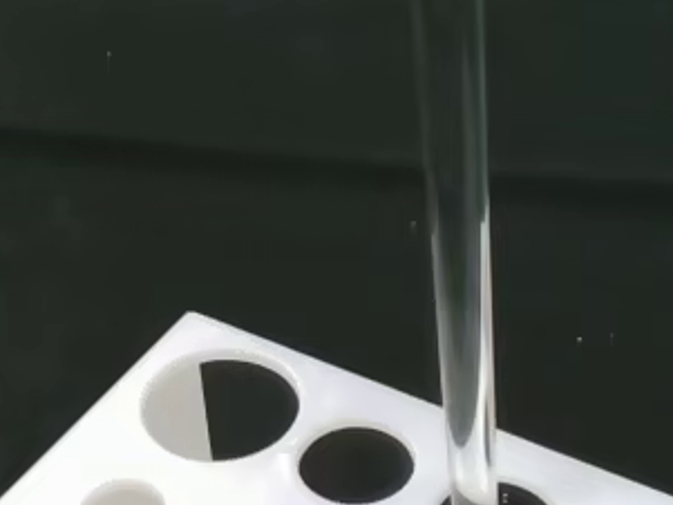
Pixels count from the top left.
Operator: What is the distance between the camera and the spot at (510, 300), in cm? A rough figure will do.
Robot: Around 42 cm.
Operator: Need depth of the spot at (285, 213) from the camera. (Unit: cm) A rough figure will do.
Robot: Around 46 cm.
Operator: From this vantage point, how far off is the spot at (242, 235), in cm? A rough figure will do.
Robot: Around 45 cm.
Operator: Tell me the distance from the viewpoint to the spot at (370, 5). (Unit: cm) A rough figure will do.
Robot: Around 57 cm.
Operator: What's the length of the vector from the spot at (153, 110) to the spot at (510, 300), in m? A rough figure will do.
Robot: Around 0.17 m.
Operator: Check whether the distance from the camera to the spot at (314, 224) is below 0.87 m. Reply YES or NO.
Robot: YES.
